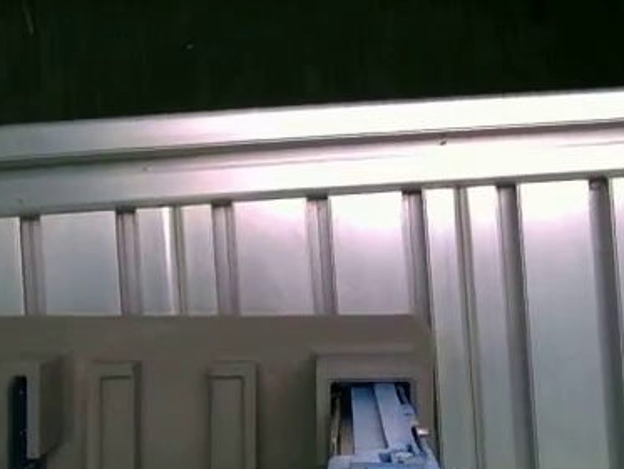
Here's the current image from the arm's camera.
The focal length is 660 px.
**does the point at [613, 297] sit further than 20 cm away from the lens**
Yes

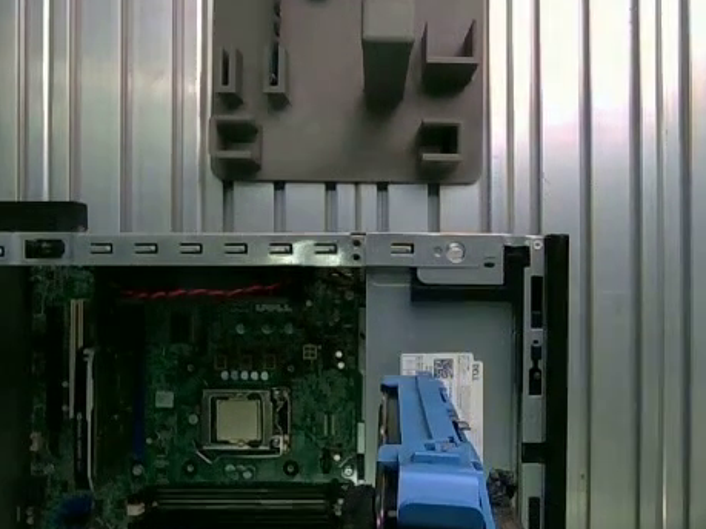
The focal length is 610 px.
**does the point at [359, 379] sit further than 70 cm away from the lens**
No

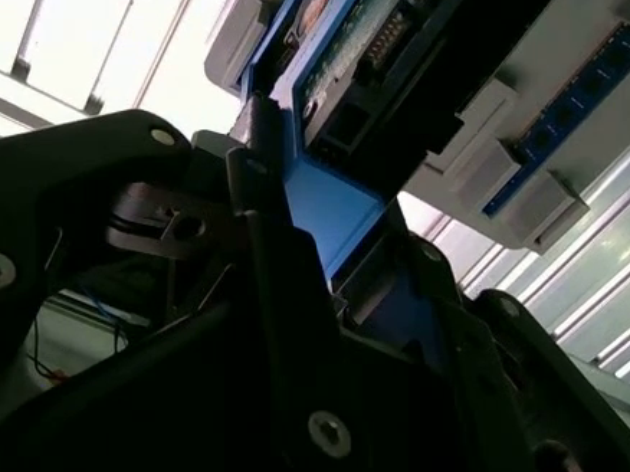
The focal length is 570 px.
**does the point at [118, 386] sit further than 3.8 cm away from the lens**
Yes

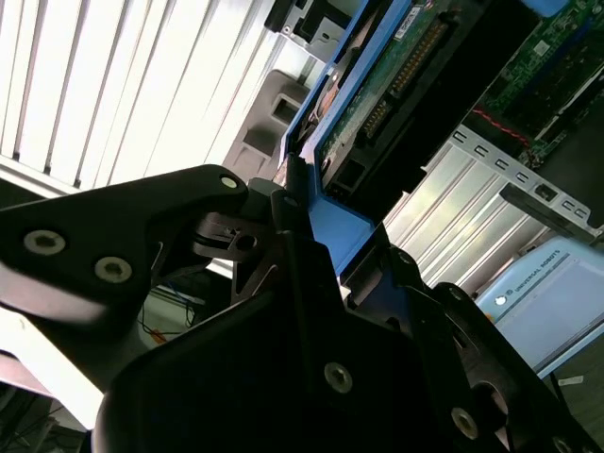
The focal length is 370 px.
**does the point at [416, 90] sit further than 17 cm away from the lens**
No

